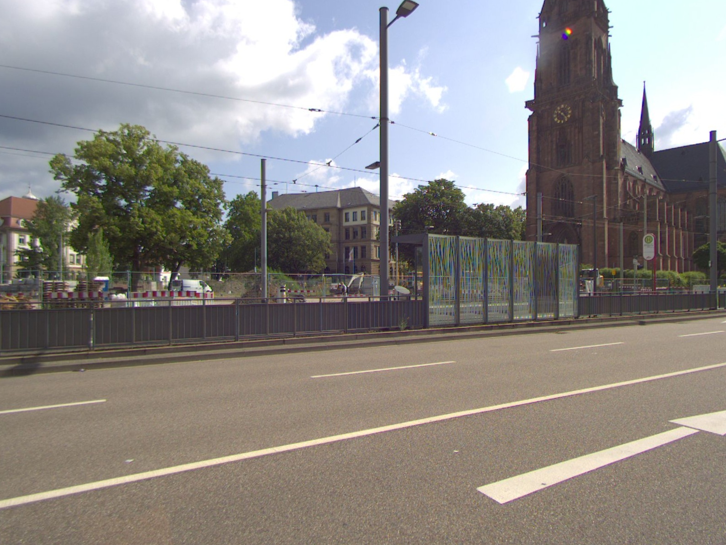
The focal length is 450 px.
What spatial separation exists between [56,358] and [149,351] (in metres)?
1.55

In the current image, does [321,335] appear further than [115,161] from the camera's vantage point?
No

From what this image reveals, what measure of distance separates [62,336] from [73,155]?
55871mm

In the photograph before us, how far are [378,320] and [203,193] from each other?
60.2m

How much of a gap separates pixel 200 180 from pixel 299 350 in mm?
55633

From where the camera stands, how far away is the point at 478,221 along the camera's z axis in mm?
72705

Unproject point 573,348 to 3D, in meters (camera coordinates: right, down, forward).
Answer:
(4.60, 1.61, 9.81)

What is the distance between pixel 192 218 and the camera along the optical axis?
55985 mm

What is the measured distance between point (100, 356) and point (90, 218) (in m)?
53.1

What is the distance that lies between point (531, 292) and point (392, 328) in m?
6.06

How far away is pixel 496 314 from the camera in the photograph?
54.7 ft

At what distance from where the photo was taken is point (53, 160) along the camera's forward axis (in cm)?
5211

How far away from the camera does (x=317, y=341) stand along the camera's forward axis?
10844 mm

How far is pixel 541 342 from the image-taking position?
11.1 metres

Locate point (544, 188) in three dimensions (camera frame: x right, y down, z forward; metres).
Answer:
(32.15, -14.34, 79.75)

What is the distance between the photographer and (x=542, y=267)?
16000 millimetres

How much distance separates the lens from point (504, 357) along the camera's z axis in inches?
345

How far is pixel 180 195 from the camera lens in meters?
63.1

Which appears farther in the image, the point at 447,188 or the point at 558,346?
the point at 447,188

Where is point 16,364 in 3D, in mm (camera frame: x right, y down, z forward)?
(-5945, 1509, 7752)

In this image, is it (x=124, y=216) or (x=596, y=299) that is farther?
(x=124, y=216)

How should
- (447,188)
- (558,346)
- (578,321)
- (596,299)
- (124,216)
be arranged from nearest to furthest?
(558,346), (578,321), (596,299), (124,216), (447,188)

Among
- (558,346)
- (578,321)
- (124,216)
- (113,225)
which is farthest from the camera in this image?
(124,216)
